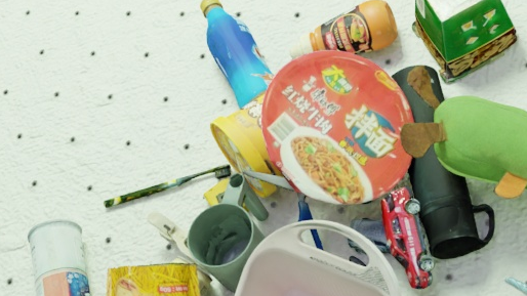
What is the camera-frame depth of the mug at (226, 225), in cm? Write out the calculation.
Opposite edges: (258, 196), (202, 271)
True size across the line of sight ~ 11.4 cm
Apparent size = sqrt((258 - 202)**2 + (271 - 196)**2) = 94 px
Focal length ~ 940 px
Depth = focal length * true size / apparent size = 940 * 11.4 / 94 = 114.0 cm
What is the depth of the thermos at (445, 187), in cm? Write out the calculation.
Opposite edges: (409, 66), (469, 254)
True size across the line of sight ~ 24.1 cm
Apparent size = sqrt((469 - 409)**2 + (254 - 66)**2) = 197 px
Depth = focal length * true size / apparent size = 940 * 24.1 / 197 = 115.0 cm
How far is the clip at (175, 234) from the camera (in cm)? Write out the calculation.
Opposite edges: (148, 216), (196, 263)
True size across the line of sight ~ 8.7 cm
Apparent size = sqrt((196 - 148)**2 + (263 - 216)**2) = 67 px
Depth = focal length * true size / apparent size = 940 * 8.7 / 67 = 122.1 cm
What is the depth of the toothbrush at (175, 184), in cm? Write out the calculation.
Opposite edges: (103, 204), (231, 169)
True size across the line of sight ~ 17.9 cm
Apparent size = sqrt((231 - 103)**2 + (204 - 169)**2) = 133 px
Depth = focal length * true size / apparent size = 940 * 17.9 / 133 = 126.5 cm
